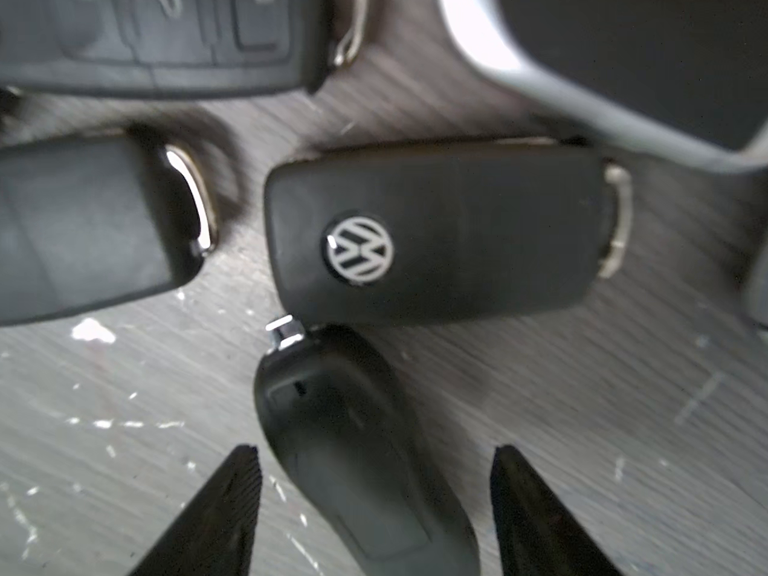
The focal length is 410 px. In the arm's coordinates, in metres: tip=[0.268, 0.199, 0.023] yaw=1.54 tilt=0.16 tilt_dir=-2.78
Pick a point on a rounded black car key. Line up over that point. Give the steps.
Rounded black car key: pixel (357, 469)
Going straight down, the gripper lands at: (390, 463)
Error right in the image ≈ -0.007 m
Error up in the image ≈ 0.005 m
Image right, in the arm's axes = (cos(yaw), sin(yaw)) = (cos(1.54), sin(1.54)) = (0.031, 1.000)
Image up, in the arm's axes = (-sin(yaw), cos(yaw)) = (-1.000, 0.031)
Move = error right × image right + error up × image up = -0.007 × (0.031, 1.000) + 0.005 × (-1.000, 0.031) = (-0.005, -0.007) m
New position = tip + move = (0.268, 0.199) + (-0.005, -0.007) = (0.263, 0.192) m
Distance to move = √((-0.005)² + (-0.007)²) = 0.009 m
Already lined up (within 0.02 m)? 0.009 < 0.02, so yes
